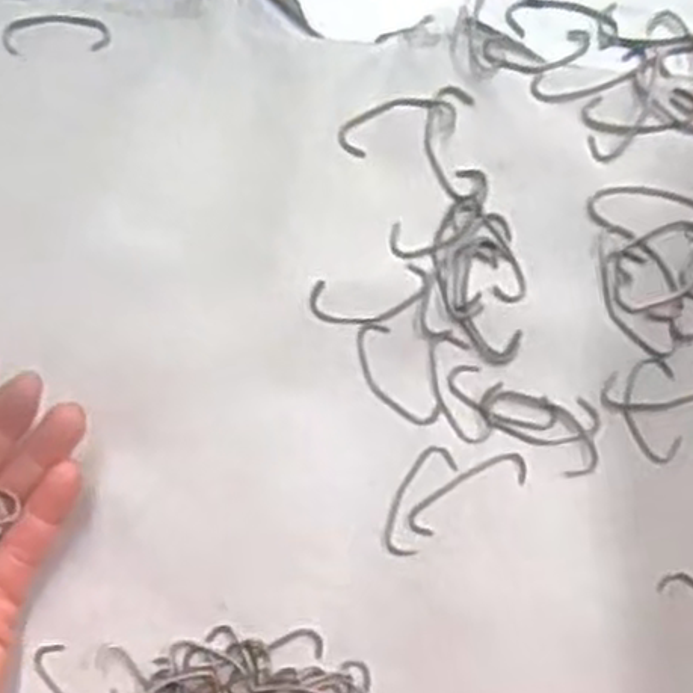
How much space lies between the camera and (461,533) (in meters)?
0.352

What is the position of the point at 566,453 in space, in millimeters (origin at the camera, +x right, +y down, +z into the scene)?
(70, 35, 354)

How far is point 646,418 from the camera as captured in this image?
0.356 meters

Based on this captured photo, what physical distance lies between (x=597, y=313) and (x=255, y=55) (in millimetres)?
144

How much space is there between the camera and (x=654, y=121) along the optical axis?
371 millimetres

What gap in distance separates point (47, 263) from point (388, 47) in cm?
13.8

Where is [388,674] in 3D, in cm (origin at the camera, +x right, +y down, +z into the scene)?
(1.4, 10.6, 34.7)

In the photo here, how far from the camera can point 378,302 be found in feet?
1.192

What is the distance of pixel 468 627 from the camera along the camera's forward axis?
0.350 meters

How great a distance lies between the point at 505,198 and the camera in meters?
0.368

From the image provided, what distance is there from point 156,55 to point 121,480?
148 millimetres

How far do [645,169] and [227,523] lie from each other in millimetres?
178

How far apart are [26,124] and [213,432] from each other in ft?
0.424

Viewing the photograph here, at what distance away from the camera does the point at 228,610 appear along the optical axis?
1.148ft

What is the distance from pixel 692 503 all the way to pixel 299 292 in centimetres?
14.2

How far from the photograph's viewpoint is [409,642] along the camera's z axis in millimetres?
349

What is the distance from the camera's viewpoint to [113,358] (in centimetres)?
36.5

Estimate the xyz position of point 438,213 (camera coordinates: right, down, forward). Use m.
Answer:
(0.030, -0.044, 0.368)
